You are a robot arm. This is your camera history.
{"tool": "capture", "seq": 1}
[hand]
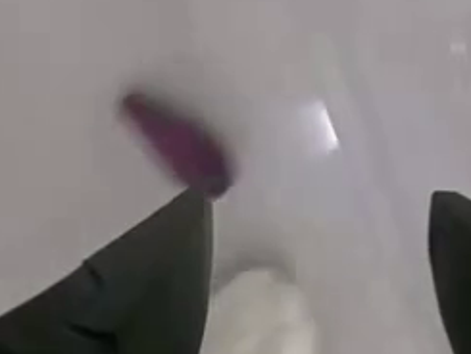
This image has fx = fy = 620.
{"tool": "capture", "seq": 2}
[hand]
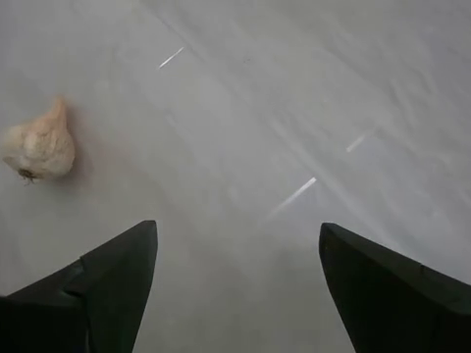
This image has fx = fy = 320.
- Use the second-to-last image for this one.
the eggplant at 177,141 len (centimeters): 6
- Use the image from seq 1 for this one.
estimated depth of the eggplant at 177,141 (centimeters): 25
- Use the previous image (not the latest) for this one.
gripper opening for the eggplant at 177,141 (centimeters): 2
